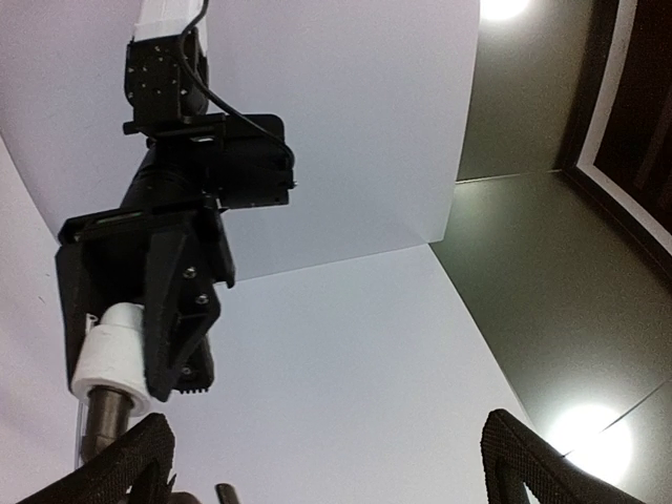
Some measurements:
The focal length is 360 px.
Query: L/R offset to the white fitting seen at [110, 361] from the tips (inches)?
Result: 3.6 in to the left
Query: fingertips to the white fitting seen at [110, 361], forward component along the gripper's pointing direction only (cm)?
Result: 3.1 cm
